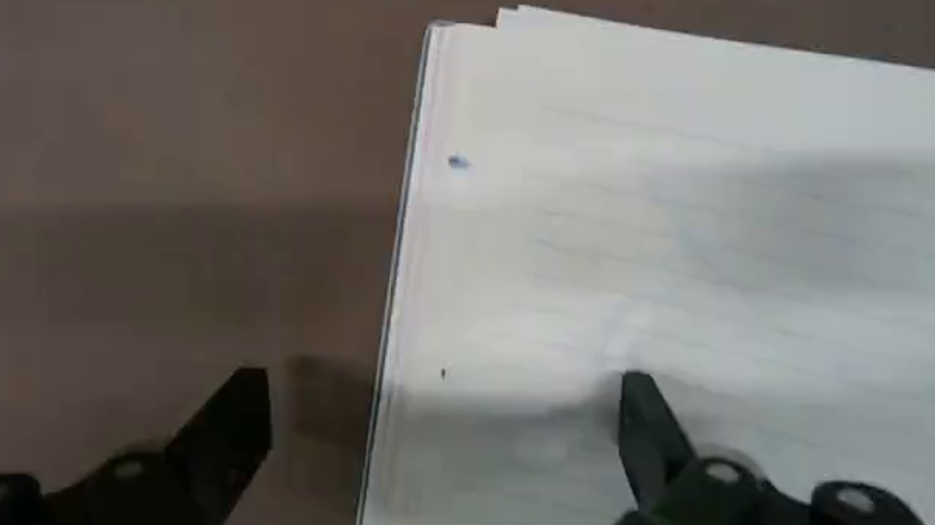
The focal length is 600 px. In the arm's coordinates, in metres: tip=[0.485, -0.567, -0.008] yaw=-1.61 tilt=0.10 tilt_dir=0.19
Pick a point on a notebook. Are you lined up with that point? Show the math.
Notebook: at (733, 220)
Going straight down, the gripper lands at: (448, 380)
Error right in the picture ≈ 0.068 m
Error up in the picture ≈ 0.043 m
Picture right, in the arm's axes = (cos(yaw), sin(yaw)) = (cos(-1.61), sin(-1.61)) = (-0.039, -0.999)
Picture up, in the arm's axes = (-sin(yaw), cos(yaw)) = (0.999, -0.039)
Move = error right · picture right + error up · picture up = 0.068 · (-0.039, -0.999) + 0.043 · (0.999, -0.039) = (0.040, -0.070) m
Goal = tip + move = (0.485, -0.567) + (0.040, -0.070) = (0.525, -0.637) m
Distance to move = √(0.040² + (-0.070)²) = 0.081 m
Lined up (within 0.02 m)? 0.081 ≥ 0.02, so no
